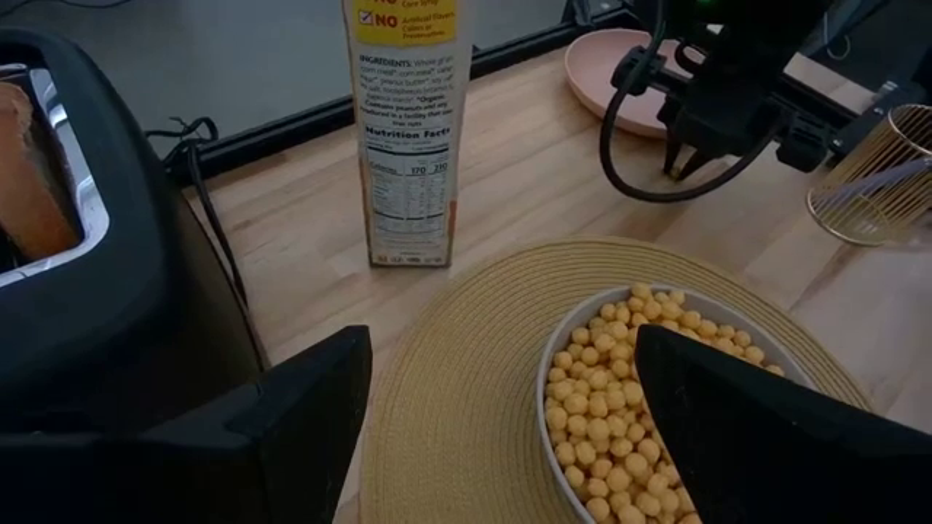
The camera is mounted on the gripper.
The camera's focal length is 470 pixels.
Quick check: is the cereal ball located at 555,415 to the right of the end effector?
yes
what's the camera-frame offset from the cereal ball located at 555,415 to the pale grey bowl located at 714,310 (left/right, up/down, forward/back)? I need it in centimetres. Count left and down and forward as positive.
[-11.3, -5.0, 5.4]
